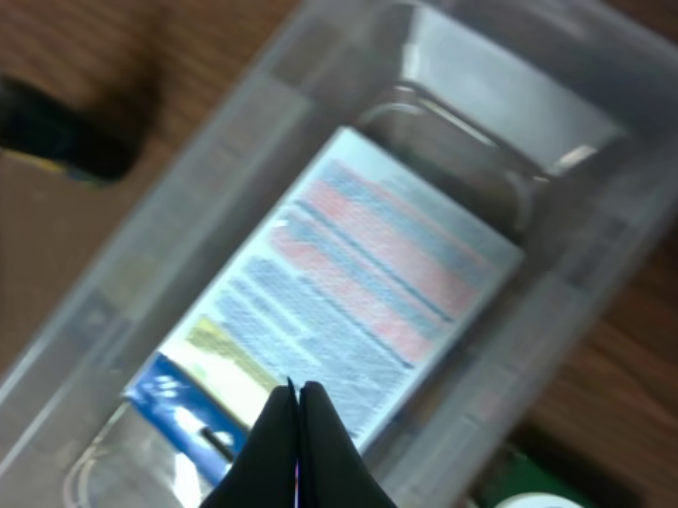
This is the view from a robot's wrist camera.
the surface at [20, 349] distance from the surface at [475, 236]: 0.26 meters
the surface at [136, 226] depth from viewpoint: 0.26 meters
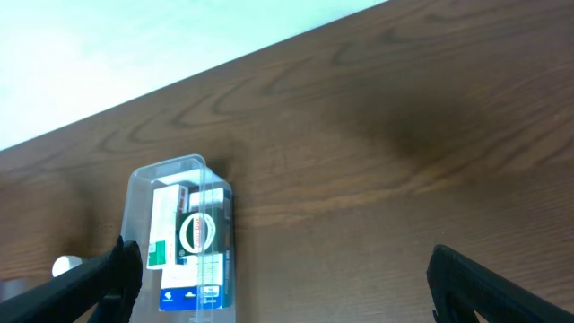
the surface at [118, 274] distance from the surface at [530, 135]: 0.46 meters
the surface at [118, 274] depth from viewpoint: 0.08 meters
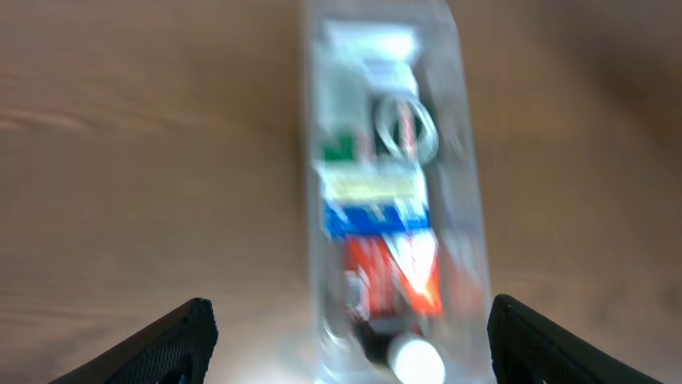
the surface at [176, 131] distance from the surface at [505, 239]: 0.37 meters
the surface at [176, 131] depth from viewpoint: 0.36 meters
